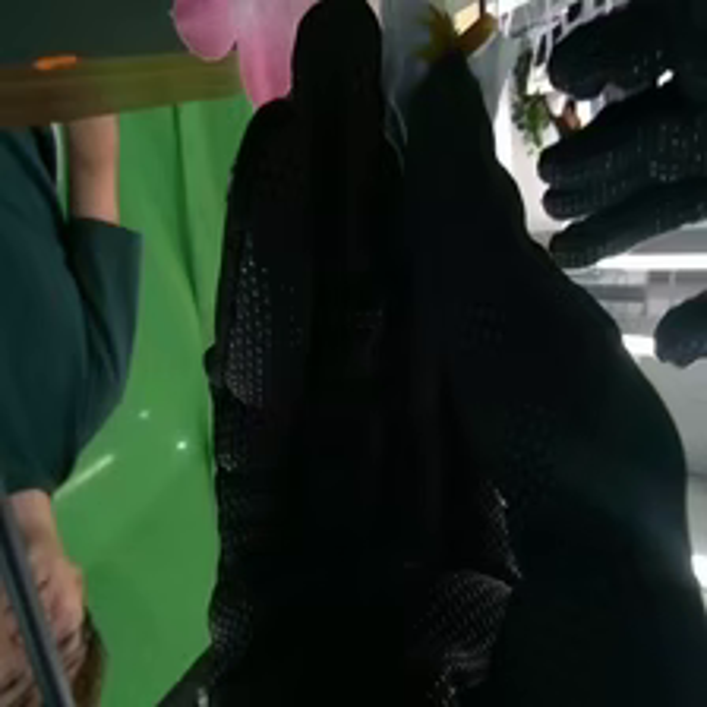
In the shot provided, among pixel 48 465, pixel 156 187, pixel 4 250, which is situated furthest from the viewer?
pixel 156 187

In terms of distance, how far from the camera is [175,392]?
1.236 metres

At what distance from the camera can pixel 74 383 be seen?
684 mm

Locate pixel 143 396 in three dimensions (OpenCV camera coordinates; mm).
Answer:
(-698, 83, 1161)

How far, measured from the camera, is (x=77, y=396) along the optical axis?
0.695 metres

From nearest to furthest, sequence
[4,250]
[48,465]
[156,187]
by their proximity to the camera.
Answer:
1. [4,250]
2. [48,465]
3. [156,187]

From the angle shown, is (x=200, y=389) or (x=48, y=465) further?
(x=200, y=389)

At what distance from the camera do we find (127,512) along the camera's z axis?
115.8 cm

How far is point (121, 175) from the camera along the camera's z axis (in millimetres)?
1055

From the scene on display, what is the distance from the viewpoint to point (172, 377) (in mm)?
1222

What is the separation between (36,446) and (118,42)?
24.46 inches

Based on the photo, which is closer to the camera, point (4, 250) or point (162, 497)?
point (4, 250)

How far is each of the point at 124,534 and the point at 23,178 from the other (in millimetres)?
784

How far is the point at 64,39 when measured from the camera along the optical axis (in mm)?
219

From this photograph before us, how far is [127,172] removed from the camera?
3.500 ft

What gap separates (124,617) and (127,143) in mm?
864

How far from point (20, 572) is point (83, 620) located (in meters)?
0.493

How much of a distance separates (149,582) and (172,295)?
0.572 meters

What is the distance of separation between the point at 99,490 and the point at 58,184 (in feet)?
2.080

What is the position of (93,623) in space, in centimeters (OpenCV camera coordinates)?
(-55.8, 32.4, 74.7)

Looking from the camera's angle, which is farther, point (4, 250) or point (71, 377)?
point (71, 377)

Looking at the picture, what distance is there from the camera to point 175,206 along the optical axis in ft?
3.926

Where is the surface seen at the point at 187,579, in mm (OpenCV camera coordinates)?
(-642, 487, 1347)
